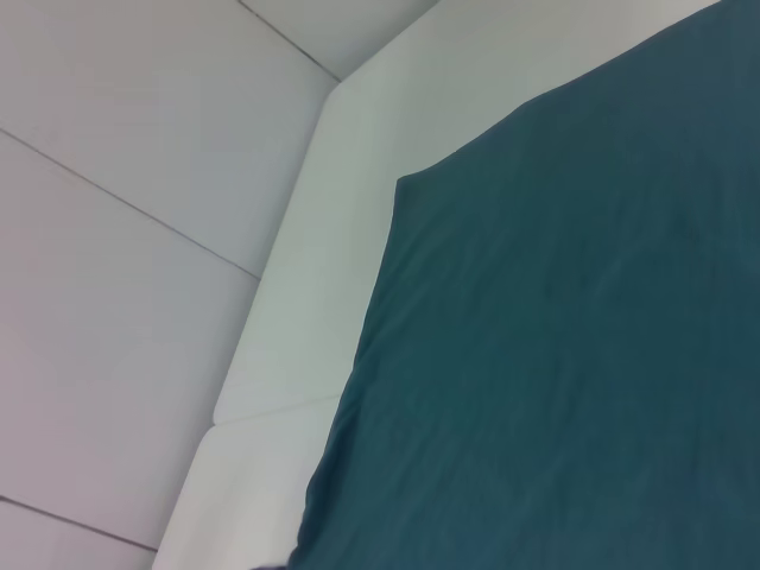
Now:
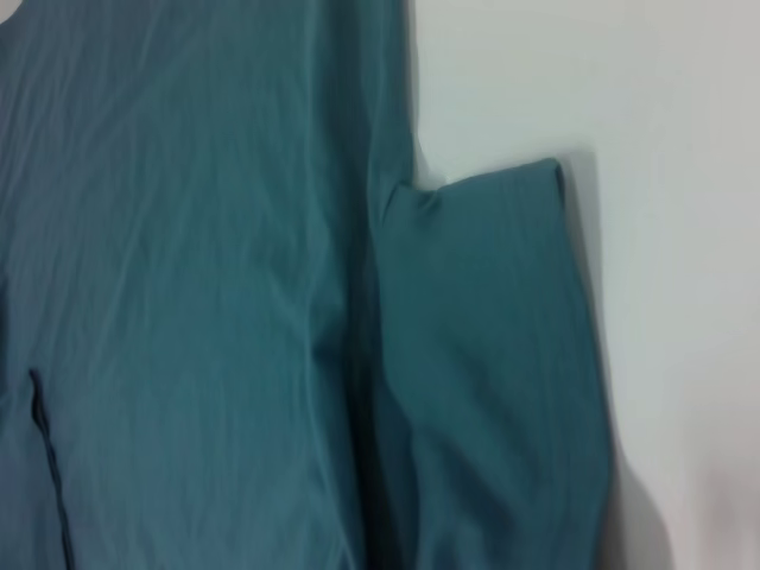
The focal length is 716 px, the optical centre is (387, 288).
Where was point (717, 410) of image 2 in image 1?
out of view
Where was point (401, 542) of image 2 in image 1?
out of view
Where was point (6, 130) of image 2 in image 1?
[392, 267]
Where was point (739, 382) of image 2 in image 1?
out of view
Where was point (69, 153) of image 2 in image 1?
[472, 331]
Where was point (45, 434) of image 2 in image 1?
out of view
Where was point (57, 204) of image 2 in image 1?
[444, 375]
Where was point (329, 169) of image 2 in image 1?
out of view
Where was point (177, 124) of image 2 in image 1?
[644, 376]
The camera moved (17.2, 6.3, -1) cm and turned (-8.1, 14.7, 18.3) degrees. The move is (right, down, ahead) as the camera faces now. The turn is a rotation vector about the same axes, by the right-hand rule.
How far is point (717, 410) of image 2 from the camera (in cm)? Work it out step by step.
Same point in image 1: out of view, so can't triangulate
Estimated depth ≈ 20.4 cm
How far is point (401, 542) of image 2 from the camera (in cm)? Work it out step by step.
Same point in image 1: out of view, so can't triangulate
Estimated depth ≈ 27.2 cm
